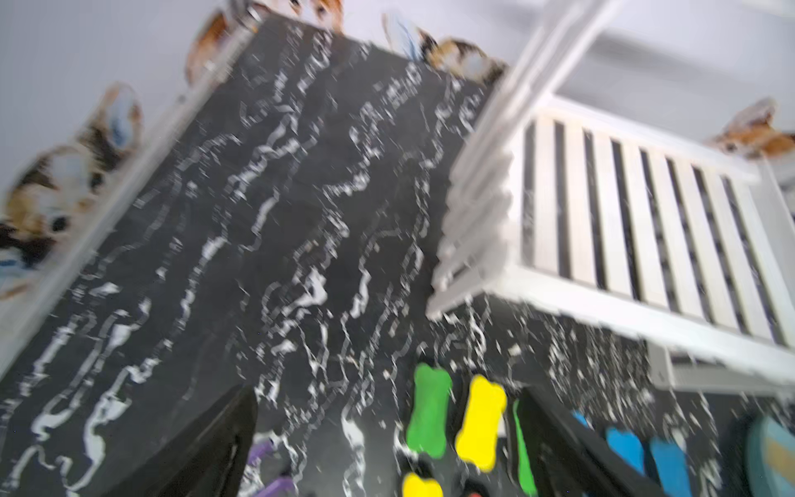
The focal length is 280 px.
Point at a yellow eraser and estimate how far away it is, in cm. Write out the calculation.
Position in the image: (476, 439)
Edge pixels: (464, 419), (498, 426)
Size in the image = √((498 − 464)² + (426 − 419)²) = 35 px
True size ≈ 3.5 cm
Depth = focal length × true size / size in the image = 280 × 3.5 / 35 = 28.0 cm
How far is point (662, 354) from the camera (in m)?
0.331
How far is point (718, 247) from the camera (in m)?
0.256
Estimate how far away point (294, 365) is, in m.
0.284
